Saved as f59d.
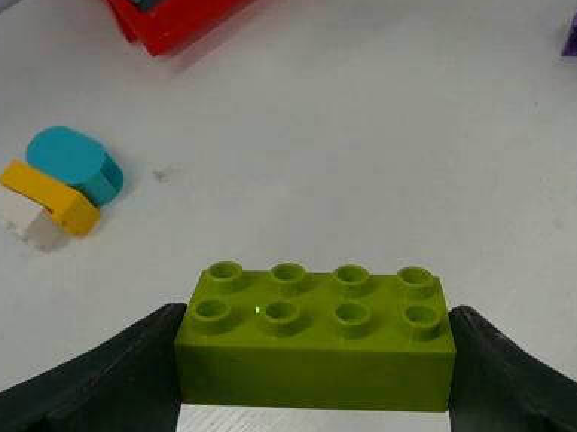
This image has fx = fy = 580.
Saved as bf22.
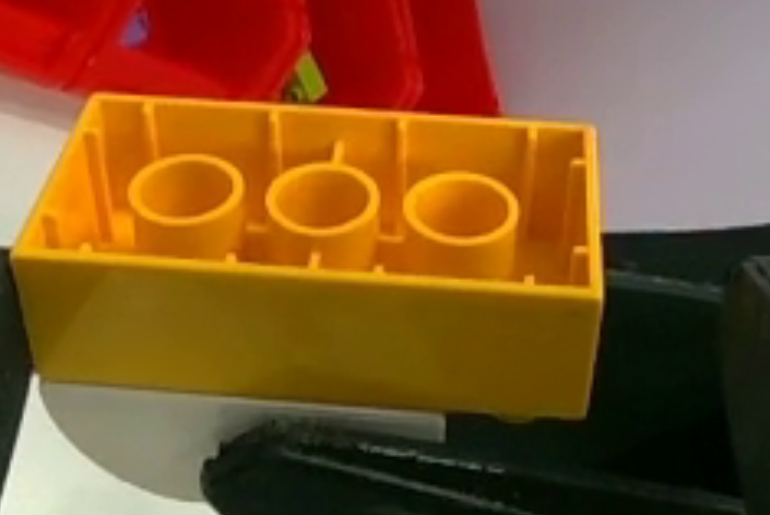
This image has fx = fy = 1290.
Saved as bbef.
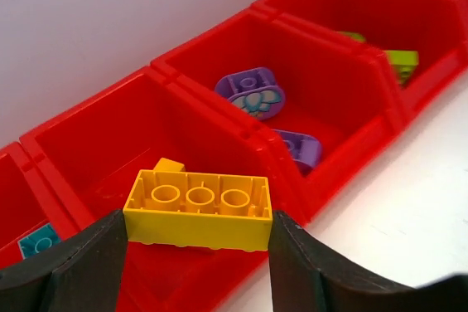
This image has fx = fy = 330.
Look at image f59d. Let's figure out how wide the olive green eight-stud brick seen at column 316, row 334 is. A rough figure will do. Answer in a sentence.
Side to side, the width of the olive green eight-stud brick seen at column 316, row 334 is about 3 centimetres.
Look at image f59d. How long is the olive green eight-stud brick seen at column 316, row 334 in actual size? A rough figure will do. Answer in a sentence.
From one end to the other, the olive green eight-stud brick seen at column 316, row 334 is roughly 6 centimetres.
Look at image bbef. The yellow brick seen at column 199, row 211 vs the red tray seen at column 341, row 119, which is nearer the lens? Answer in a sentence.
In the depth comparison of the yellow brick seen at column 199, row 211 and the red tray seen at column 341, row 119, the closer one is the yellow brick.
